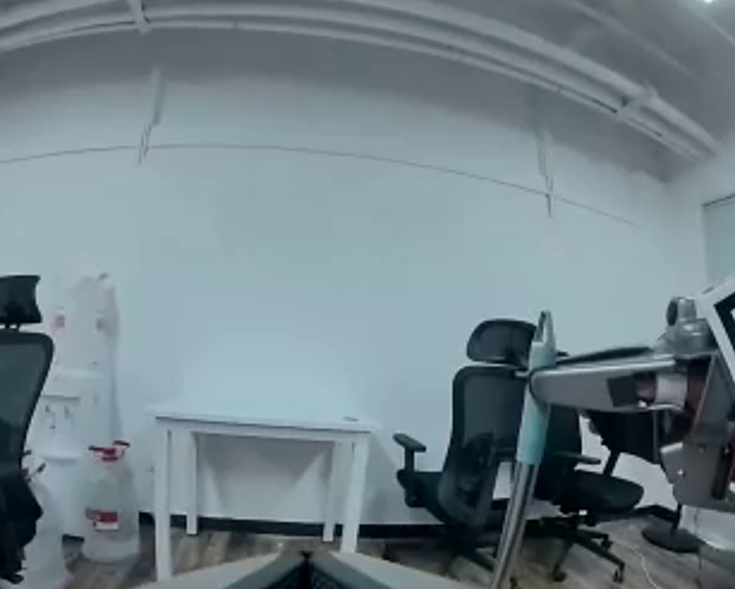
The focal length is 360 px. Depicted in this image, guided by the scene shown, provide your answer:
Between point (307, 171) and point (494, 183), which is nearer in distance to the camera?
point (307, 171)

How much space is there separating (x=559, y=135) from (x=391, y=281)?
167.5 cm

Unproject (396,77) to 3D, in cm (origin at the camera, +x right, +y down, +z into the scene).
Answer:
(20.6, -132.7, 217.5)

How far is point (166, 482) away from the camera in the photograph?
3.380 feet

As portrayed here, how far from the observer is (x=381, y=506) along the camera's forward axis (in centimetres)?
169.6

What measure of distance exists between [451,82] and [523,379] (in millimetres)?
1908

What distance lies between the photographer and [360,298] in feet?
6.105

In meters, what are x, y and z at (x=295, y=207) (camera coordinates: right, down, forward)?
(-0.358, -0.459, 1.866)

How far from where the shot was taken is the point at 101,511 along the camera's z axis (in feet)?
3.479

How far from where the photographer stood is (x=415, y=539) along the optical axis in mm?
1643

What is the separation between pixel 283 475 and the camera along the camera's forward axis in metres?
1.606

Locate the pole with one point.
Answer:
[523,496]

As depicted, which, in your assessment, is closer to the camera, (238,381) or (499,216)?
(238,381)

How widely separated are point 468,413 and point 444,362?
60.7 cm

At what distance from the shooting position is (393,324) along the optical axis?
1879 mm

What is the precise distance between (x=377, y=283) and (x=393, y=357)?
1.280 feet

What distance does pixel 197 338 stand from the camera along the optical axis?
1634mm

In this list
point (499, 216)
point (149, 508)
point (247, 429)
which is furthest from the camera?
point (499, 216)
